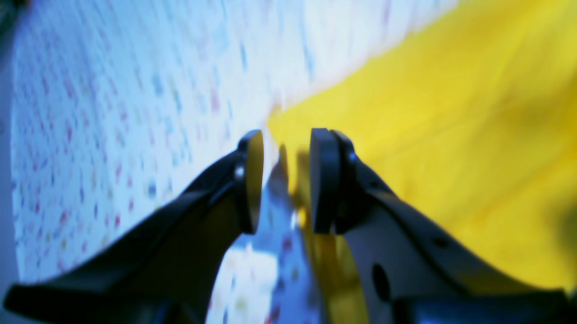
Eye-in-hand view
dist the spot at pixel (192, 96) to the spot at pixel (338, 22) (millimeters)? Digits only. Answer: 162
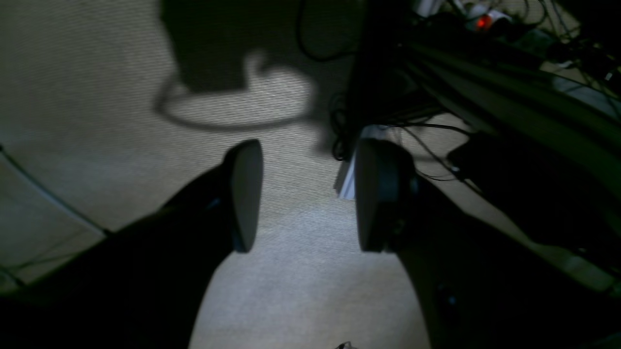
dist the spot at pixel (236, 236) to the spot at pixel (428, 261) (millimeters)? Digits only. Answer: 64
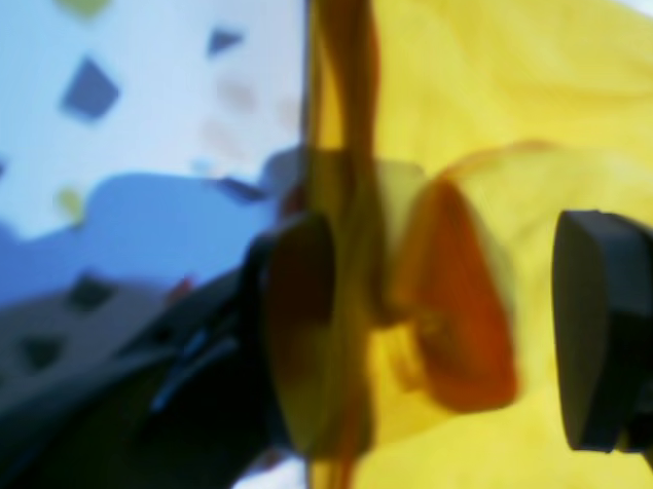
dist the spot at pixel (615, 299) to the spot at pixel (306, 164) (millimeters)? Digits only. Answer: 88
